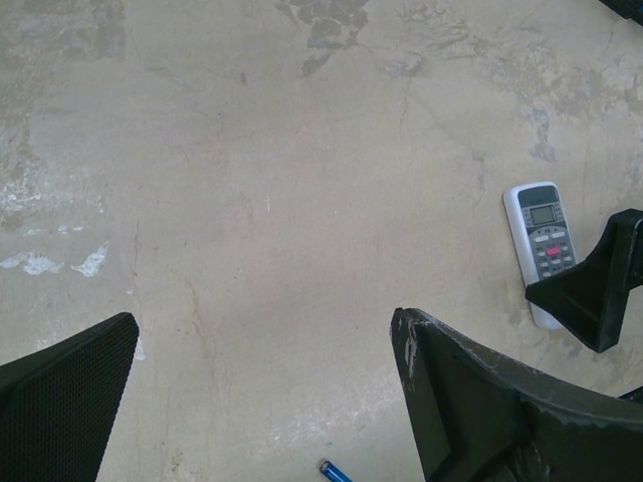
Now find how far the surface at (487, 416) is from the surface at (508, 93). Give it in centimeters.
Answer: 42.7 centimeters
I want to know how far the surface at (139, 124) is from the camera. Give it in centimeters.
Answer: 32.9 centimeters
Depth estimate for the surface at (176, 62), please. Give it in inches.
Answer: 13.6 inches
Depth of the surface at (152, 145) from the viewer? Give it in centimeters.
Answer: 33.0 centimeters
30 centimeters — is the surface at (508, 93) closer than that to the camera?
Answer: No
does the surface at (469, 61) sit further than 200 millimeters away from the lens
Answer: Yes
